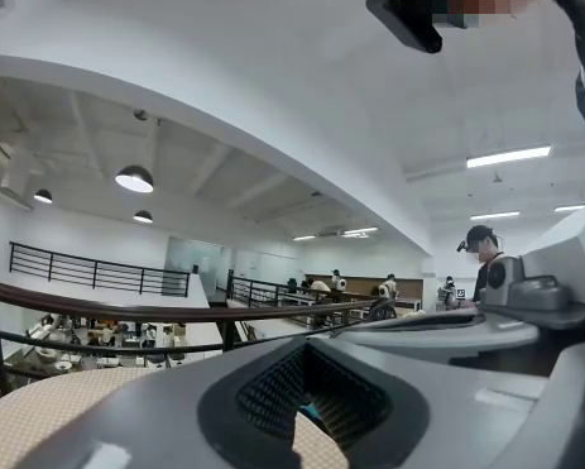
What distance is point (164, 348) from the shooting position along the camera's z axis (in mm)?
868

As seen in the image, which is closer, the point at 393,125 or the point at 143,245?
the point at 393,125

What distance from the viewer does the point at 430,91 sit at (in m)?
2.086

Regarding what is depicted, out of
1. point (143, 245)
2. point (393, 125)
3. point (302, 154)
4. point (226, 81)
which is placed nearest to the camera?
point (226, 81)

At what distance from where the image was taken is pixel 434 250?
5512mm

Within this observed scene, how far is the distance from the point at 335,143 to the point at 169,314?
230.8 centimetres

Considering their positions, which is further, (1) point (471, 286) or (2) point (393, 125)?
(1) point (471, 286)

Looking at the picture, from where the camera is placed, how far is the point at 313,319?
173.46 inches

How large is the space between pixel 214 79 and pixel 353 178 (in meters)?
1.805

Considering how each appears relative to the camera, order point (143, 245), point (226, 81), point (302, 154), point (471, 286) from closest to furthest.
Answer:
point (226, 81)
point (302, 154)
point (471, 286)
point (143, 245)

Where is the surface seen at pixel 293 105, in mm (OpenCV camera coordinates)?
(0, -1320, 1750)

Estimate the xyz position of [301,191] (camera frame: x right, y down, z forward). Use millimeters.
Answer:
(258, -1293, 5627)

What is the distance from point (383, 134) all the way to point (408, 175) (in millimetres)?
1343

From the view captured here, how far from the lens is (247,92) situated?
1378 millimetres

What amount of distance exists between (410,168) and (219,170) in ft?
16.029

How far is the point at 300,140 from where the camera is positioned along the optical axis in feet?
5.605

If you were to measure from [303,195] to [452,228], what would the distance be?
519.1 cm

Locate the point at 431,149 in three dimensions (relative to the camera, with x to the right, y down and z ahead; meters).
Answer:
(2.781, -1.767, 3.143)

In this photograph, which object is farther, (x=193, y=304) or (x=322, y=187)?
(x=193, y=304)

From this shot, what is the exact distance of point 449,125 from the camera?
249.3cm

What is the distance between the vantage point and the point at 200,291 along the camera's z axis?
224.43 inches

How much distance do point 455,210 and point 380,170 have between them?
13.200ft

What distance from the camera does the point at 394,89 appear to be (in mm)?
2269
